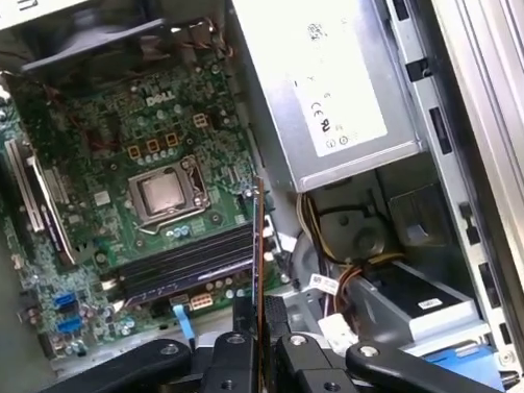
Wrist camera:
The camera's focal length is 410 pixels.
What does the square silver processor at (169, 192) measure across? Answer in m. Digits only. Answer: 0.07
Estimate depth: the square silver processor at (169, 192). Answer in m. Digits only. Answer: 0.38
